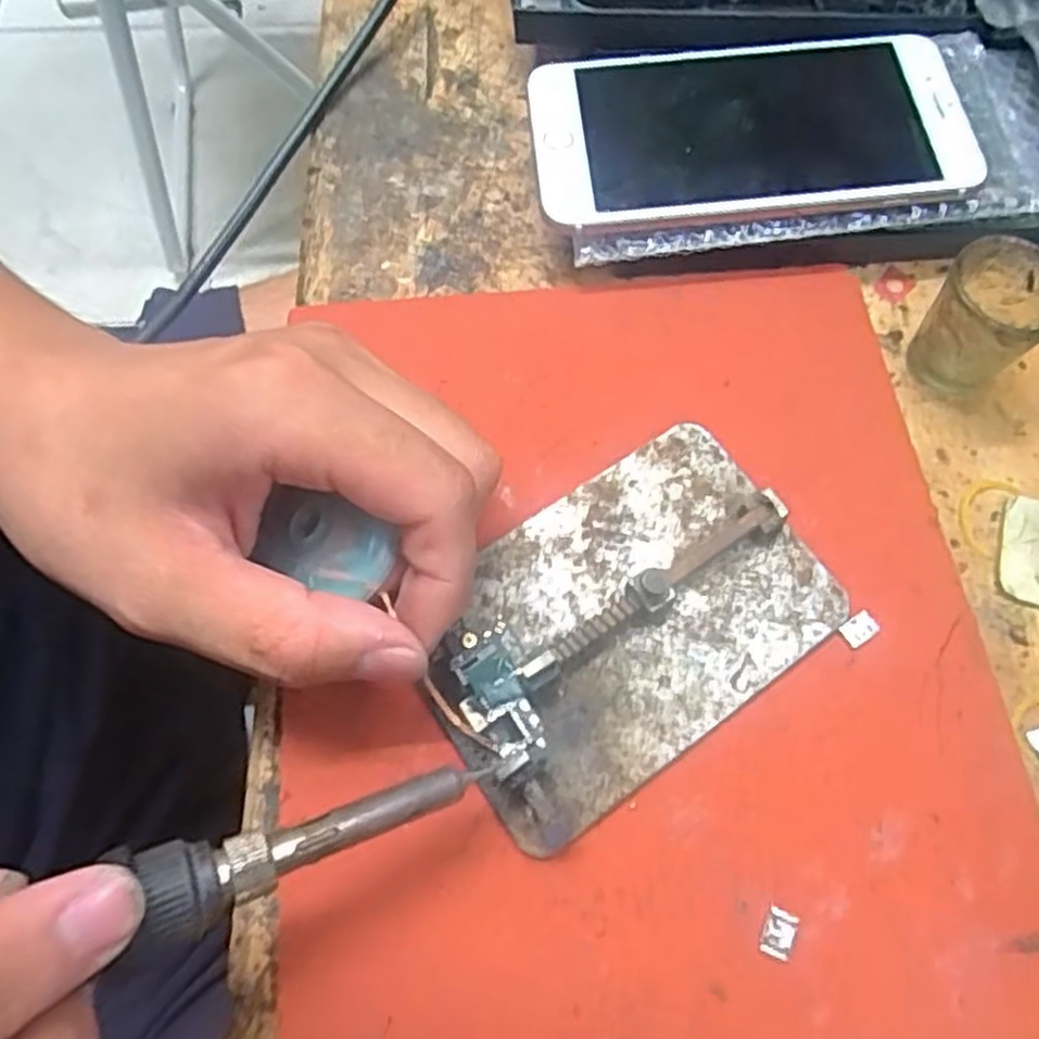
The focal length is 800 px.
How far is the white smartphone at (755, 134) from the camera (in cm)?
28.7
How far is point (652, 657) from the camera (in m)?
0.22
